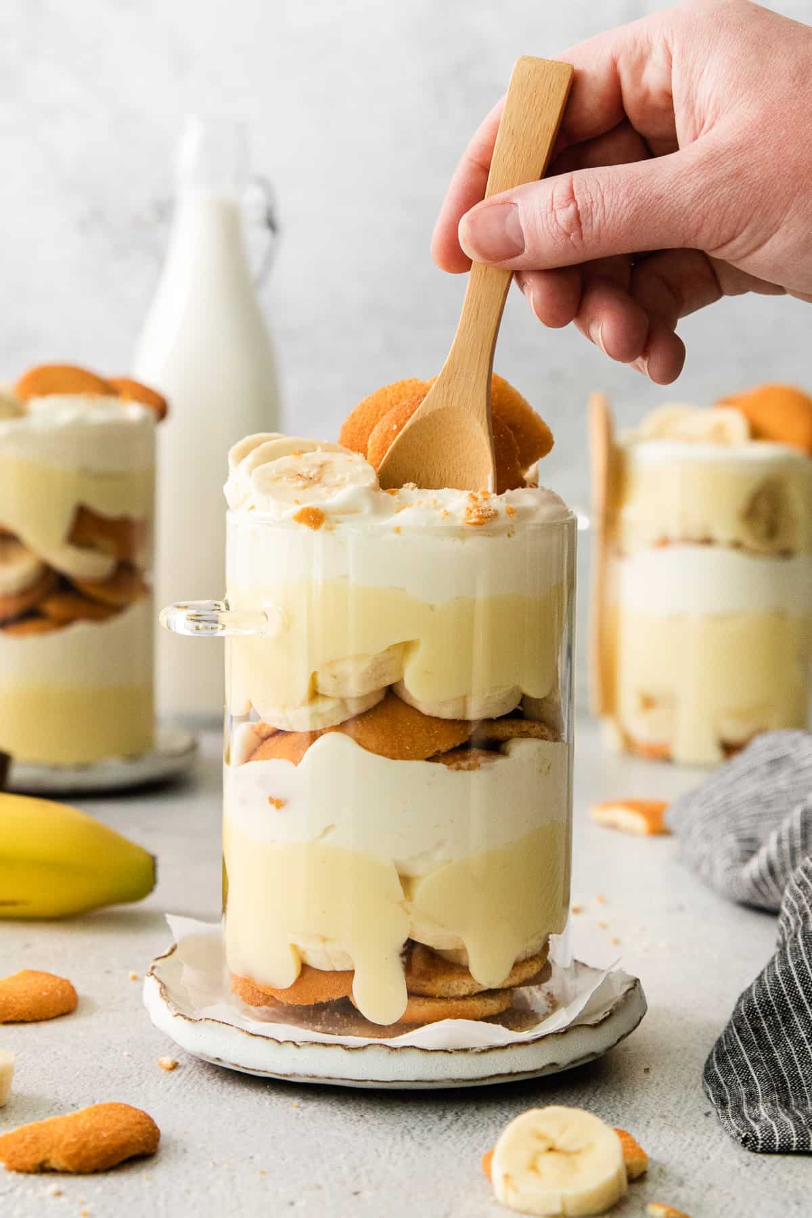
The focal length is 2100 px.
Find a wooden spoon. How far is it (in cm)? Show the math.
Location: (469, 358)
Opposite edges: (432, 486), (545, 62)
Size in pixels = √((545 − 432)² + (486 − 62)²) = 439 px
Real size ≈ 10.0 cm
Depth = focal length × real size / size in pixels = 2100 × 10.0 / 439 = 47.8 cm
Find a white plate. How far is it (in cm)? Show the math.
Location: (385, 1057)
Opposite edges: (155, 1024), (618, 1043)
Size in pixels = √((618 − 155)² + (1043 − 1024)²) = 463 px
Real size ≈ 10.3 cm
Depth = focal length × real size / size in pixels = 2100 × 10.3 / 463 = 46.7 cm
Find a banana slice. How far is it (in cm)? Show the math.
Location: (318, 712)
Opposite edges: (260, 718), (381, 700)
Size in pixels = √((381 − 260)² + (718 − 700)²) = 122 px
Real size ≈ 2.7 cm
Depth = focal length × real size / size in pixels = 2100 × 2.7 / 122 = 46.5 cm
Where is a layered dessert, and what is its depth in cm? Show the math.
Location: (394, 727)
Opposite edges: (394, 386), (394, 1024)
Size in pixels = 1024 − 386 = 638 px
Real size ≈ 14.2 cm
Depth = focal length × real size / size in pixels = 2100 × 14.2 / 638 = 46.7 cm
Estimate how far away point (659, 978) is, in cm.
56.5
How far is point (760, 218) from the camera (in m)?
0.509
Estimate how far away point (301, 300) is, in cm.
103.3
